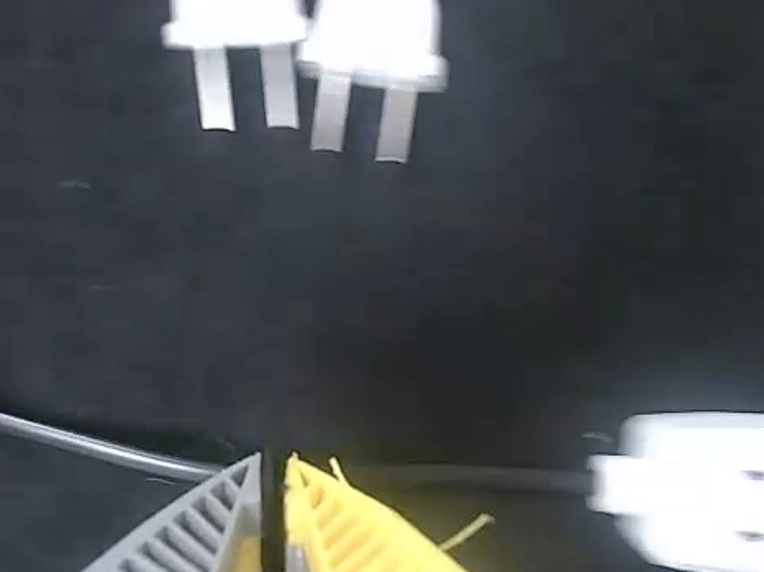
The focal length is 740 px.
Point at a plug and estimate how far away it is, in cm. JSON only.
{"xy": [374, 35], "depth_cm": 14.0}
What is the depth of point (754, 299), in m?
0.151
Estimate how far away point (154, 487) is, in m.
0.155
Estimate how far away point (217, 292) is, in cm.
15.1
